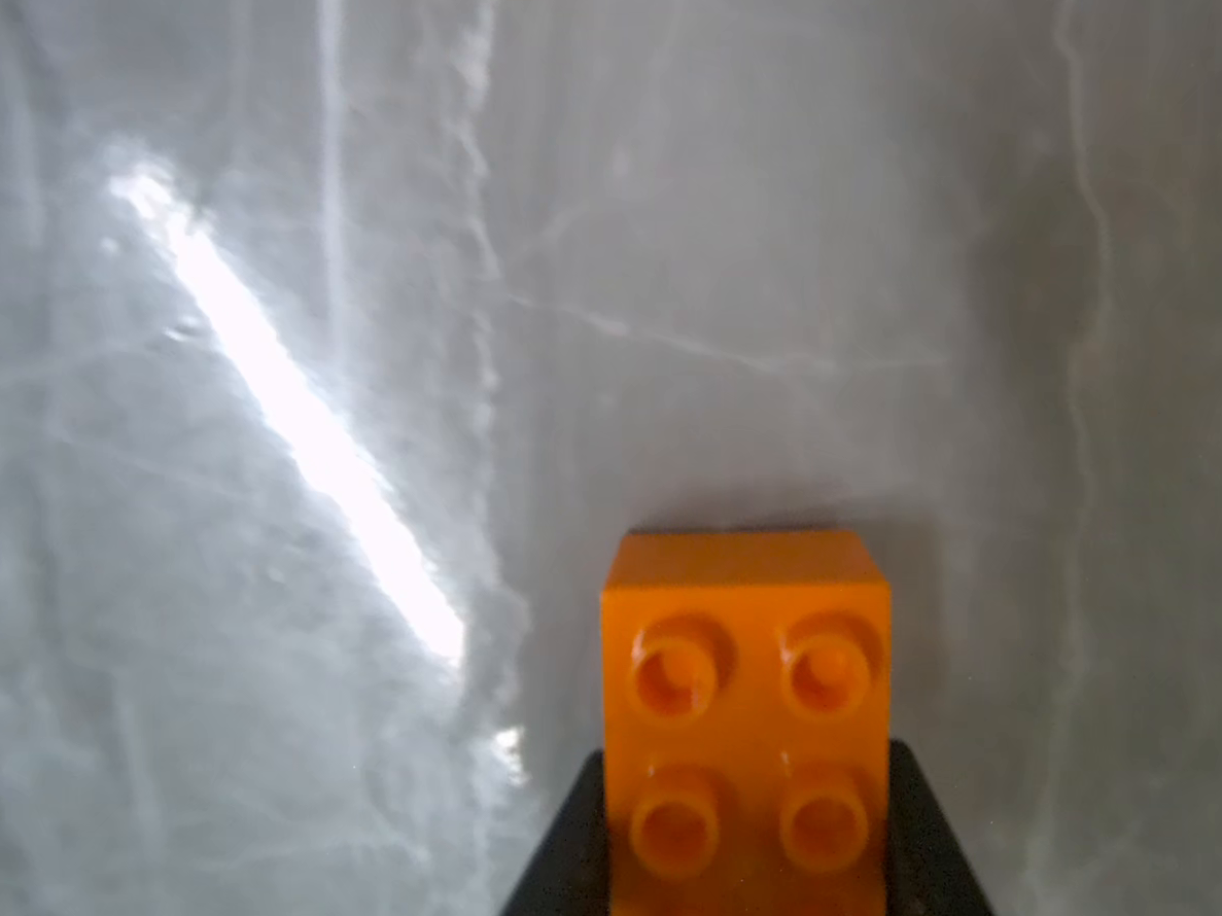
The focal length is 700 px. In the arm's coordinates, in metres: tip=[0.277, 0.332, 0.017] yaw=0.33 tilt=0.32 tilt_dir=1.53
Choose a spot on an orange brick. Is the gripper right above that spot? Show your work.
Orange brick: pixel (745, 640)
Spot straight below the gripper: (720, 793)
Offset right in the picture ≈ 0.000 m
Offset up in the picture ≈ 0.028 m
Picture right, in the arm's axes = (cos(yaw), sin(yaw)) = (cos(0.33), sin(0.33)) = (0.946, 0.324)
Picture up, in the arm's axes = (-sin(yaw), cos(yaw)) = (-0.324, 0.946)
Move = offset right * picture right + offset up * picture up = 0.000 * (0.946, 0.324) + 0.028 * (-0.324, 0.946) = (-0.009, 0.026) m
Target = tip + move = (0.277, 0.332) + (-0.009, 0.026) = (0.268, 0.358) m
Length of the move = sqrt((-0.009)^2 + 0.026^2) = 0.028 m
Lined up (within 0.02 m)? 0.028 >= 0.02, so no
